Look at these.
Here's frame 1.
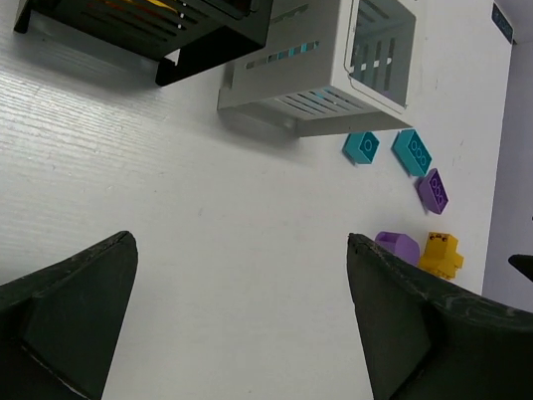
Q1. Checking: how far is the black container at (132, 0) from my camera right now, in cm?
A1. 20.6

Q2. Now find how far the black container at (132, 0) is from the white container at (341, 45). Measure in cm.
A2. 13.1

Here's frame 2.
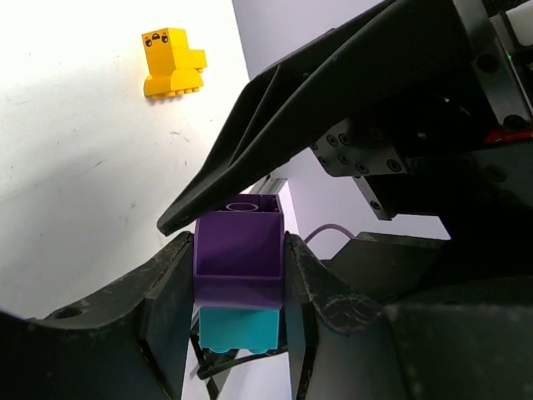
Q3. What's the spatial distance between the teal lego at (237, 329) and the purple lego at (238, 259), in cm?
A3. 3.5

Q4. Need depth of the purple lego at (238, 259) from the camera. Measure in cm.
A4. 13.8

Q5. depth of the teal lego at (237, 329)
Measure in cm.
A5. 15.5

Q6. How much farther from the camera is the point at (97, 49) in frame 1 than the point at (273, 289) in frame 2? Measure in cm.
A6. 14.3

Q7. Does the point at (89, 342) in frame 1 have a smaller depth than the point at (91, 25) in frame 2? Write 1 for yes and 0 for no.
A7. 1

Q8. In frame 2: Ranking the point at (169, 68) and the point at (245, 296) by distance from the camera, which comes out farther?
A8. point at (169, 68)

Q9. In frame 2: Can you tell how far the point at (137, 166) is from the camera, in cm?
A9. 36.1

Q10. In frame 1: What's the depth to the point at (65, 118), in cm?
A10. 26.7

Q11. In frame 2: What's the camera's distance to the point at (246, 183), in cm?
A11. 13.4

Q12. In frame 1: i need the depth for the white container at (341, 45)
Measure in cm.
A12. 25.5

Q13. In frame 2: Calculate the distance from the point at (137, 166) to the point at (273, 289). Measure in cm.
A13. 26.4

